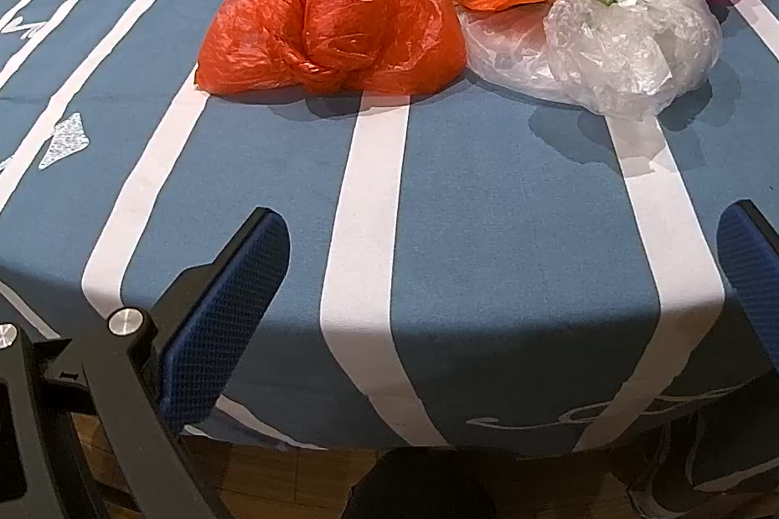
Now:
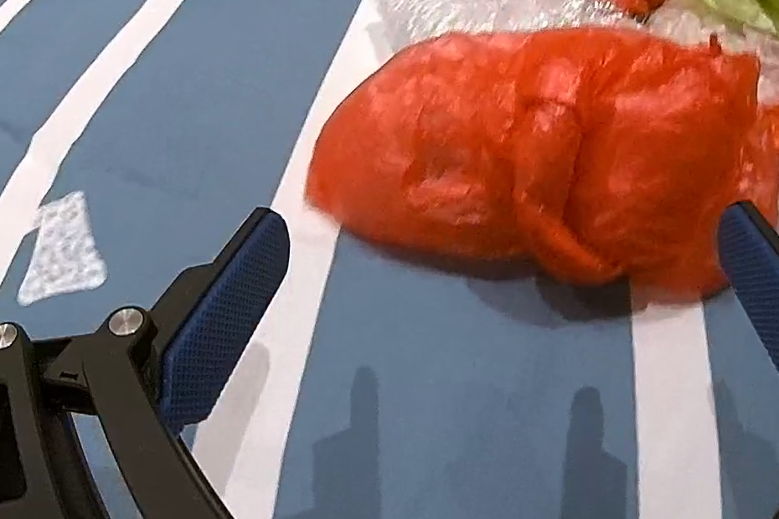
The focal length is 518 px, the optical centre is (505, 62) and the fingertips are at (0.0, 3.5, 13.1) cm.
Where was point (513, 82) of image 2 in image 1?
out of view
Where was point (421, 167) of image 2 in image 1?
[236, 44]
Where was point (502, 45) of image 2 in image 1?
out of view
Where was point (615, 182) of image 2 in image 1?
[313, 20]
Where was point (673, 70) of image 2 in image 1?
out of view
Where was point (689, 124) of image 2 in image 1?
out of view
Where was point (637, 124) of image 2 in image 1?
out of view
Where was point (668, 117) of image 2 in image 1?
out of view
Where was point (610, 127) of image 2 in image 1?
out of view
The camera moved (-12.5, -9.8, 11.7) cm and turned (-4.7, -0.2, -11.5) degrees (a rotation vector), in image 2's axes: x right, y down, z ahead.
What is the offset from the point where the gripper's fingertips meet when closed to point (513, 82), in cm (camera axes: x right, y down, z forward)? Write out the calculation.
Match in image 1: out of view, so can't triangulate
Depth by eye ≈ 15.8 cm
Right of the camera = (x − centre x) × depth ÷ focal length = (513 − 505) × 15.8 ÷ 518 = 0.2 cm
Down from the camera = (y − centre y) × depth ÷ focal length = (82 − 62) × 15.8 ÷ 518 = 0.6 cm
From the fingertips = (right, down, depth) − fingertips = (0.2, 0.6, 15.8) − (0.0, 3.5, 13.1) = (0.2, -2.9, 2.7) cm
Is that point where the fingertips would close? no
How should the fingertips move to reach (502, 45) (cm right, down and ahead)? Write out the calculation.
Match in image 1: out of view, so can't triangulate
Depth by eye ≈ 17.1 cm
Right of the camera = (x − centre x) × depth ÷ focal length = (502 − 505) × 17.1 ÷ 518 = -0.1 cm
Down from the camera = (y − centre y) × depth ÷ focal length = (45 − 62) × 17.1 ÷ 518 = -0.6 cm
From the fingertips = (right, down, depth) − fingertips = (-0.1, -0.6, 17.1) − (0.0, 3.5, 13.1) = (-0.1, -4.1, 4.0) cm
Is that point where the fingertips would close? no
